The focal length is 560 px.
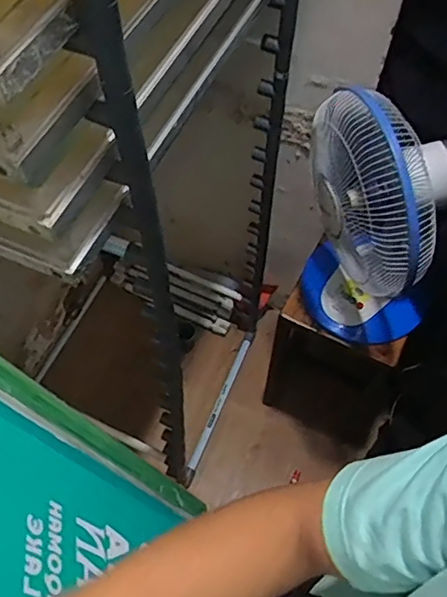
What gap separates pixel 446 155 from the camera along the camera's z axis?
35.05 inches

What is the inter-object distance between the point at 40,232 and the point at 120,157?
0.11 metres

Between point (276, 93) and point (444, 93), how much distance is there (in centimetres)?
34.3

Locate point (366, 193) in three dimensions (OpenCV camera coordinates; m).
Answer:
(0.207, -0.152, 0.806)

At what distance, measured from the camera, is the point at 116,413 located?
1.65 meters

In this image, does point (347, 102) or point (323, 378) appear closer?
point (347, 102)

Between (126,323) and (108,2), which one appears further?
(126,323)

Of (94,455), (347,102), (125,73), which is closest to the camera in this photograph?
(125,73)

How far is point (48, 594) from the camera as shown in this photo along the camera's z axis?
417 millimetres

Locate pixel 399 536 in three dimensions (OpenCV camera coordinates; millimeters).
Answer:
(109, 147, 343)

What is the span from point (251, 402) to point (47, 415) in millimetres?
1129

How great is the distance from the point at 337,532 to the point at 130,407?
1348mm

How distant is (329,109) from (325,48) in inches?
10.92

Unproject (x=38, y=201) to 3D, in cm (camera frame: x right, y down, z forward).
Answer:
(-17.1, -9.0, 52.8)

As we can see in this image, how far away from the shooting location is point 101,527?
1.708 feet

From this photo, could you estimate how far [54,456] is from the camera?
0.51 metres

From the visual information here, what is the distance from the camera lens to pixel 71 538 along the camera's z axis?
473mm

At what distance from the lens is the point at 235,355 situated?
5.558 feet

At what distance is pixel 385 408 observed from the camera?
5.639 ft

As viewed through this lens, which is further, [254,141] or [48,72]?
[254,141]

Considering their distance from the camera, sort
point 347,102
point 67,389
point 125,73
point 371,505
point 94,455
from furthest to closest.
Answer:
point 67,389 > point 347,102 > point 94,455 > point 125,73 > point 371,505

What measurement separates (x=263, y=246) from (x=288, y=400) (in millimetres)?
714

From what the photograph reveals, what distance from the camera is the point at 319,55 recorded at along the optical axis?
1.08m
